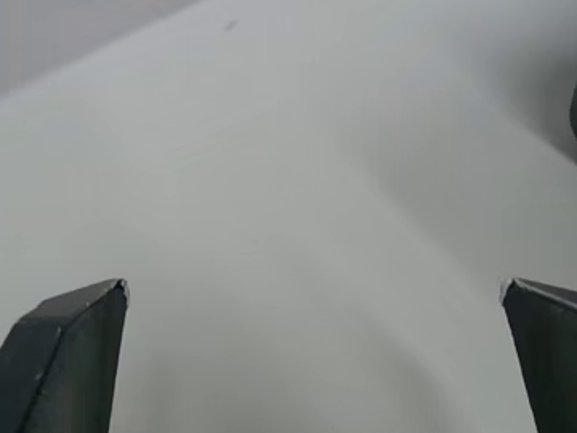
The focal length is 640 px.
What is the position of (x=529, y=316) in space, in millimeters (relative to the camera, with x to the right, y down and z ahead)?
(36, 15, 94)

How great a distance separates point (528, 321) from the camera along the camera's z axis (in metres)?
0.095

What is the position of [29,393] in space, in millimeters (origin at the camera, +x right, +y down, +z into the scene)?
(-27, 18, 63)

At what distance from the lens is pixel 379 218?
6.35 inches

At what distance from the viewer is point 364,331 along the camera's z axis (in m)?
0.140

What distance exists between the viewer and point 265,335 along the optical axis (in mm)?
136

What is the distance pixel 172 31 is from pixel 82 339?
0.155 meters

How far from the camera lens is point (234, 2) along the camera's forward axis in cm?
21.8

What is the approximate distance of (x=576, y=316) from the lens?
0.267 ft

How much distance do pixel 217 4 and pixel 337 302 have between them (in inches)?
4.80

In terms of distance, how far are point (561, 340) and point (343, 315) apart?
6.3cm

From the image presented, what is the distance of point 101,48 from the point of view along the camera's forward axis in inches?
8.19

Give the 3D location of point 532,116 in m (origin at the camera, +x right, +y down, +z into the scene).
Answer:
(0.069, -0.028, 0.185)

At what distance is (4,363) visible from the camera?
2.64 inches

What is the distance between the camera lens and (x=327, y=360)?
13.4cm
